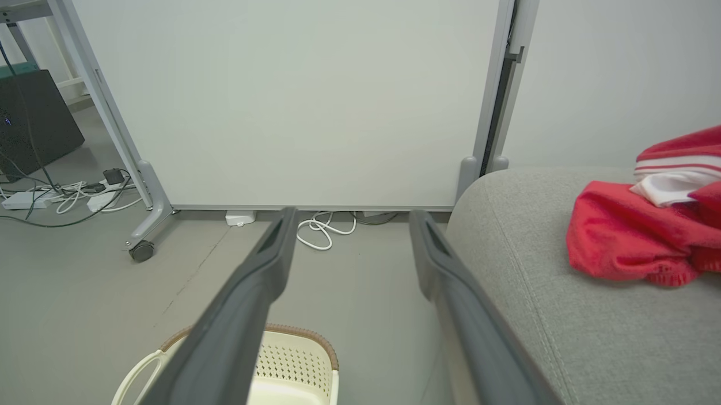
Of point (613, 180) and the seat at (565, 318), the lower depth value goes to the seat at (565, 318).
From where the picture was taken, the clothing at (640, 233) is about 9.7 inches away.
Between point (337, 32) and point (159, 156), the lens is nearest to point (337, 32).
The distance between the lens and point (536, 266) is 11.6 inches.
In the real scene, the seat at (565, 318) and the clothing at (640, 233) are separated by 4.1 inches, point to point.
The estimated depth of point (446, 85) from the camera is 25.6 inches.
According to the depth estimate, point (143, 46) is 25.3 inches from the camera.
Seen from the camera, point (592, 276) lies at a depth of 9.9 inches.
